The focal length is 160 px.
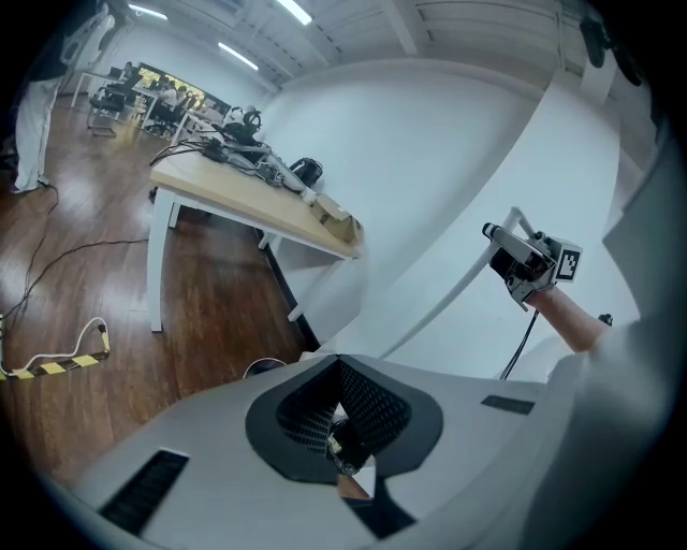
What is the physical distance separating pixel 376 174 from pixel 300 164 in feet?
2.182

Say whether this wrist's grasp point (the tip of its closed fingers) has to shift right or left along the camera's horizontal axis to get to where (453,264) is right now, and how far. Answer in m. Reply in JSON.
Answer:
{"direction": "right", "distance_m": 0.412}

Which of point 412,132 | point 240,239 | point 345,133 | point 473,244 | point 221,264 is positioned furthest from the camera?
point 240,239

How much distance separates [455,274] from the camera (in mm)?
515

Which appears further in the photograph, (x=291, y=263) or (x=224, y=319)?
(x=291, y=263)

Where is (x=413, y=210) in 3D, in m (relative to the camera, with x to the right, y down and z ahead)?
(0.433, -0.351, 0.861)

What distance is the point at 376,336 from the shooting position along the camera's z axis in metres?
0.652

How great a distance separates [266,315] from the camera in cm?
109.8

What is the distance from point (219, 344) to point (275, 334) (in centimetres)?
37.8

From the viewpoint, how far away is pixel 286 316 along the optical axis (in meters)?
1.218

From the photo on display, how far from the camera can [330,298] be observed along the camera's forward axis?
43.90 inches

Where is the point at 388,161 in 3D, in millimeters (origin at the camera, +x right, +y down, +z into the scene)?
(342, -764, 987)

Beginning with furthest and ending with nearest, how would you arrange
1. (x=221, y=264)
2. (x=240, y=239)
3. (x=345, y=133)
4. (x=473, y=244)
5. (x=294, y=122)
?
(x=294, y=122), (x=240, y=239), (x=345, y=133), (x=221, y=264), (x=473, y=244)

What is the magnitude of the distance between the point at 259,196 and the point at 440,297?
0.794 metres

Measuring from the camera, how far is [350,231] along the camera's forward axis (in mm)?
896

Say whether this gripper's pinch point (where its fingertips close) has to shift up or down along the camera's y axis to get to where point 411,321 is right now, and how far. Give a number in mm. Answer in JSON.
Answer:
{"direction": "down", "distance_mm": 147}

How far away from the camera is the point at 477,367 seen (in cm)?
42.0

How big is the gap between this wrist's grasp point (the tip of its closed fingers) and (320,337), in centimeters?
111.1

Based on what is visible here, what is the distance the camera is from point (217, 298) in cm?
90.2

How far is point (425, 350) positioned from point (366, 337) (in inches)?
9.88

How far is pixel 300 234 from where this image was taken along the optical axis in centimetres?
64.0

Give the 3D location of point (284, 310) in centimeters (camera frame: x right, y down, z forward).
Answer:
(-44.1, 33.2, 125.7)

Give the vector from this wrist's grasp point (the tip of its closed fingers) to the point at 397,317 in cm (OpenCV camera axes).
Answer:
(22.7, 13.7, 50.5)

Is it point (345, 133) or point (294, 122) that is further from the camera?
point (294, 122)

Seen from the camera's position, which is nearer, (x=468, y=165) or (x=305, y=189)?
(x=468, y=165)

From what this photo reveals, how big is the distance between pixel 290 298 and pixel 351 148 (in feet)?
4.553

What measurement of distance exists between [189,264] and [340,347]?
1.141m
